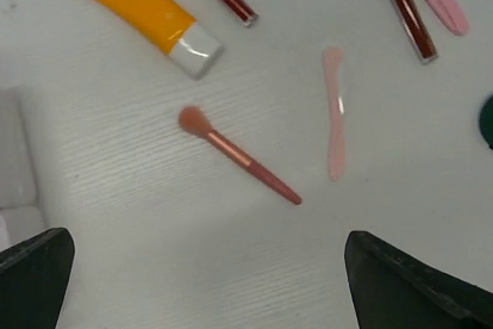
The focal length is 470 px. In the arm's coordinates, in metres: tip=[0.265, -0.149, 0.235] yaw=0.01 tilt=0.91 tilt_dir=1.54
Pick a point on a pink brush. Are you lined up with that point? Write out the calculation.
Pink brush: pixel (332, 57)
Going straight down, the gripper lands at: (206, 213)
Offset right in the image ≈ 0.099 m
Offset up in the image ≈ 0.124 m
Image right, in the arm's axes = (cos(yaw), sin(yaw)) = (cos(0.01), sin(0.01)) = (1.000, 0.010)
Image up, in the arm's axes = (-sin(yaw), cos(yaw)) = (-0.010, 1.000)
Move = offset right · image right + offset up · image up = 0.099 · (1.000, 0.010) + 0.124 · (-0.010, 1.000) = (0.098, 0.125) m
Goal = tip + move = (0.265, -0.149) + (0.098, 0.125) = (0.363, -0.024) m
Length of the move = √(0.098² + 0.125²) = 0.159 m
Lined up (within 0.02 m)? 0.159 ≥ 0.02, so no
